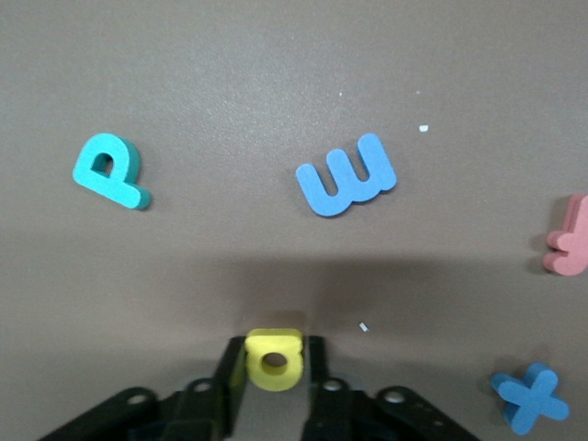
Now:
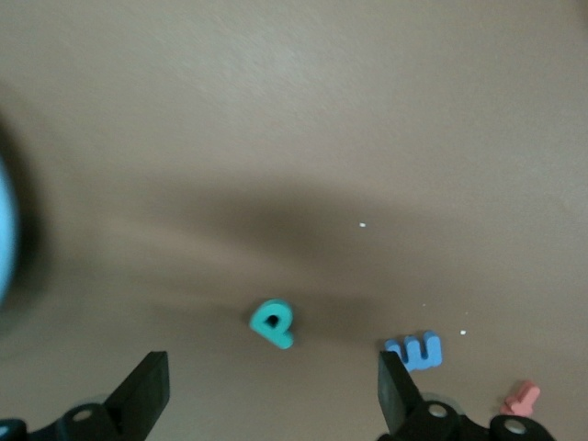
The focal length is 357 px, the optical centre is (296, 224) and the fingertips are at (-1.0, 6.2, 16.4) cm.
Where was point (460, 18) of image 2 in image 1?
out of view
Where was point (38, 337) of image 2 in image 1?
out of view
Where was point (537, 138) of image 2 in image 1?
out of view
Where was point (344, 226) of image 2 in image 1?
out of view
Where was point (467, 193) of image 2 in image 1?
out of view
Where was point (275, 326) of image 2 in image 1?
[111, 170]
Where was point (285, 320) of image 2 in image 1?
[122, 158]
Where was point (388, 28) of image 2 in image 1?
out of view
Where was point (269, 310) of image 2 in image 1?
[97, 146]
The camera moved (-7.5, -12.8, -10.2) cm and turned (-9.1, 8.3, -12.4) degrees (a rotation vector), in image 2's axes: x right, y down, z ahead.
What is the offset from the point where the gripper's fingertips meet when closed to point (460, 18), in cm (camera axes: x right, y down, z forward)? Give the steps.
In image 1: out of view, so can't triangulate
Depth by eye ≈ 19.8 cm
Right of the camera ≈ 9.2 cm
Down from the camera ≈ -11.6 cm
Offset = (right, down, depth) − fingertips = (9.2, -11.6, 19.8) − (-1.0, 6.2, 16.4) = (10.2, -17.8, 3.4) cm
Would closing now pinch that exact spot? no
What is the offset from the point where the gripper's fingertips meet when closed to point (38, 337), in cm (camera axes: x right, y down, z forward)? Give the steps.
In image 1: out of view, so can't triangulate
Depth by eye ≈ 22.9 cm
Right of the camera ≈ -16.8 cm
Down from the camera ≈ 7.3 cm
Offset = (right, down, depth) − fingertips = (-16.8, 7.3, 22.9) − (-1.0, 6.2, 16.4) = (-15.8, 1.1, 6.5) cm
Would closing now pinch that exact spot? no
